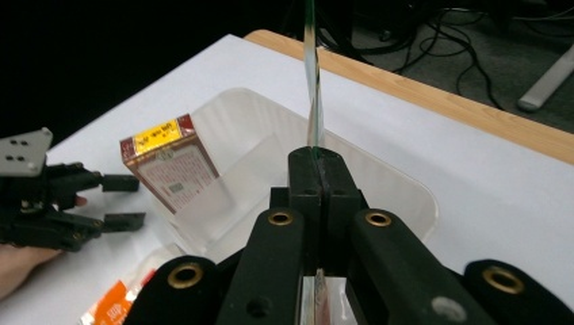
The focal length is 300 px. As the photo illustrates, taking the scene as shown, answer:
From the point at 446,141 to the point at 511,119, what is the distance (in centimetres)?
9.8

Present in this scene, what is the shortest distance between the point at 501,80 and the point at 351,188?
154.5 cm

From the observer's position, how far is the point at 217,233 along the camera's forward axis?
0.309 metres

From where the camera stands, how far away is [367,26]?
1.684 metres

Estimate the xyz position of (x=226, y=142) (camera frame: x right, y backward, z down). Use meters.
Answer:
(-0.068, -0.338, -0.022)

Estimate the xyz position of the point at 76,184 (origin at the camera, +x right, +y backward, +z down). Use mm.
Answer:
(-231, -322, 25)

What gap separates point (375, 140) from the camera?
344 mm

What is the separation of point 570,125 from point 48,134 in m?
1.485

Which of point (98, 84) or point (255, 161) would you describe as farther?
point (98, 84)

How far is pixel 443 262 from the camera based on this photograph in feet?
0.819

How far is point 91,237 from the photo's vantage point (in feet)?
0.958

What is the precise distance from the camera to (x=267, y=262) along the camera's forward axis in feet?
0.192

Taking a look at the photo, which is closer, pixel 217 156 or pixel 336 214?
pixel 336 214

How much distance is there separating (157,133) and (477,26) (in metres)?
1.849

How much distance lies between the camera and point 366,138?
1.141 feet

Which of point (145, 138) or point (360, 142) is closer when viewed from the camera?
point (145, 138)

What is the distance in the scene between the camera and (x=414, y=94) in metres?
0.403
